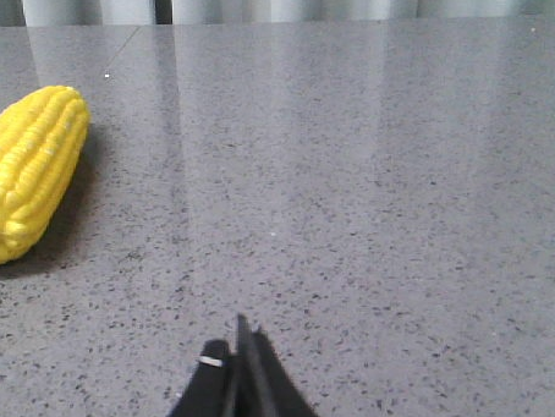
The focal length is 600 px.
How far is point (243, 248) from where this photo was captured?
0.282 metres

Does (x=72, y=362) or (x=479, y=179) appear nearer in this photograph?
(x=72, y=362)

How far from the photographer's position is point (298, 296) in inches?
9.86

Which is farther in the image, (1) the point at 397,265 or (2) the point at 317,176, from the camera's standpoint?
(2) the point at 317,176

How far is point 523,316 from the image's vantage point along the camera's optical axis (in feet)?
0.797

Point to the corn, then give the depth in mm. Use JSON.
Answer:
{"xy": [14, 173], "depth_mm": 252}

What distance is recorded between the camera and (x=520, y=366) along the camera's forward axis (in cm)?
21.9

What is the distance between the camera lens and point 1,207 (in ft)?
0.803

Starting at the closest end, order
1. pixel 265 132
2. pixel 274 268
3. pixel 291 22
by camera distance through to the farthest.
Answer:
1. pixel 274 268
2. pixel 265 132
3. pixel 291 22

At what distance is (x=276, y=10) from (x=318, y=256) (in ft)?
1.603

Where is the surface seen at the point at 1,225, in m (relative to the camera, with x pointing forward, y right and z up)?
(0.246, -0.116, -0.007)

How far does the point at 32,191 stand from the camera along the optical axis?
0.255 metres

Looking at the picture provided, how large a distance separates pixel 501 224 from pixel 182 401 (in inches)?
9.83

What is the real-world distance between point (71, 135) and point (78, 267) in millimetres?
88

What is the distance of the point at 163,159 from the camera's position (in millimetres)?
372

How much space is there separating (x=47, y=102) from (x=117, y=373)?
0.602 ft

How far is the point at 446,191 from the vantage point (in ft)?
1.100

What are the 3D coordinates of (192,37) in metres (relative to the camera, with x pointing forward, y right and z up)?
(0.653, -0.092, 0.186)
